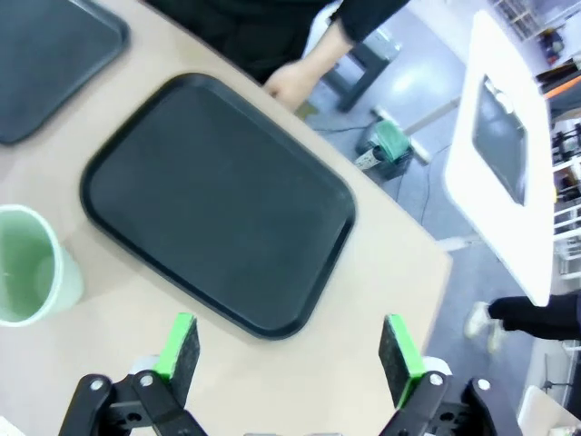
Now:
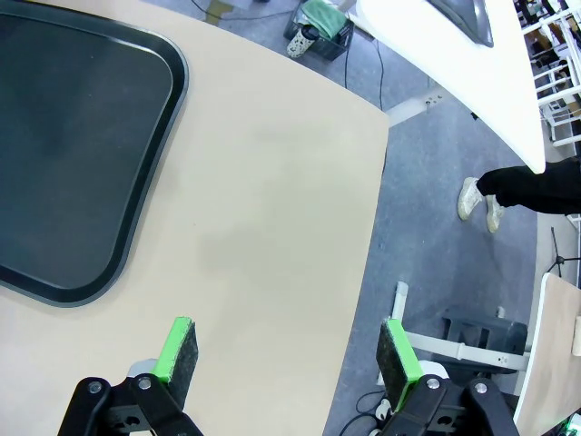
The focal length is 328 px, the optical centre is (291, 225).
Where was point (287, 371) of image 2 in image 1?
[369, 407]
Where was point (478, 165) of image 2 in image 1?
[491, 291]
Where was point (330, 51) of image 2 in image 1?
[390, 171]
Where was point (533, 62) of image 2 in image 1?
[559, 197]
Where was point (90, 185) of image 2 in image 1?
[293, 268]
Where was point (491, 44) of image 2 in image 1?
[525, 204]
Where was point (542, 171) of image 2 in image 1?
[544, 304]
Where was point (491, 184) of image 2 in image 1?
[500, 310]
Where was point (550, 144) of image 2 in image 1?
[558, 277]
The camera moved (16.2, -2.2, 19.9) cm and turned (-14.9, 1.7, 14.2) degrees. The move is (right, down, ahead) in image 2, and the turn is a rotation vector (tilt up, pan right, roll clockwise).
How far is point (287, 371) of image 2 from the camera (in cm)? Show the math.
Same point in image 1: (369, 407)
Lens distortion: too large to triangulate
Depth: about 30.4 cm
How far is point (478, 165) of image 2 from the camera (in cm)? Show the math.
Same point in image 1: (491, 291)
Lens distortion: too large to triangulate
Depth: about 185.1 cm
